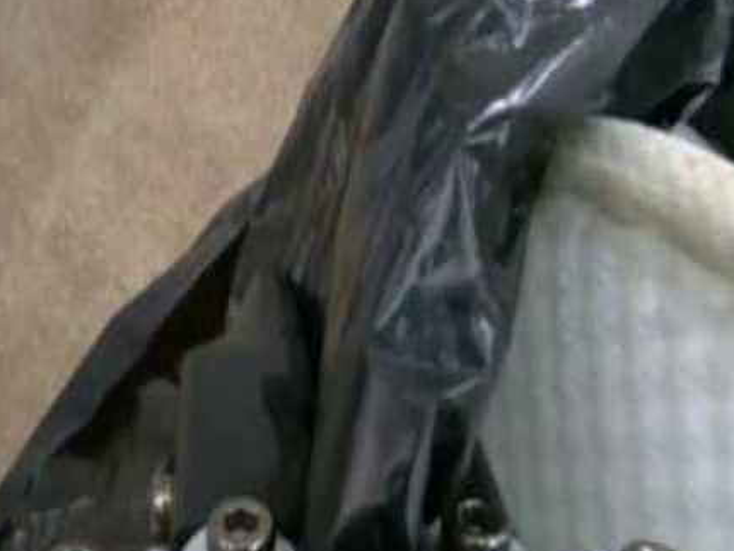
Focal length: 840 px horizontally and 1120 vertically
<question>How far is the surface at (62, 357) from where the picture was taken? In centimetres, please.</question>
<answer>56.4 cm.</answer>
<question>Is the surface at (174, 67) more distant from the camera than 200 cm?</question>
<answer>No.</answer>
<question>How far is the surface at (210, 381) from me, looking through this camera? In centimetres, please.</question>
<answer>11.1 cm.</answer>
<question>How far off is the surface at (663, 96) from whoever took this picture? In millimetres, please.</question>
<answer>132 mm.</answer>
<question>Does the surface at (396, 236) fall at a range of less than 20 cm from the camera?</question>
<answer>Yes.</answer>
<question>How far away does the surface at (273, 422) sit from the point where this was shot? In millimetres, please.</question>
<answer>109 mm.</answer>
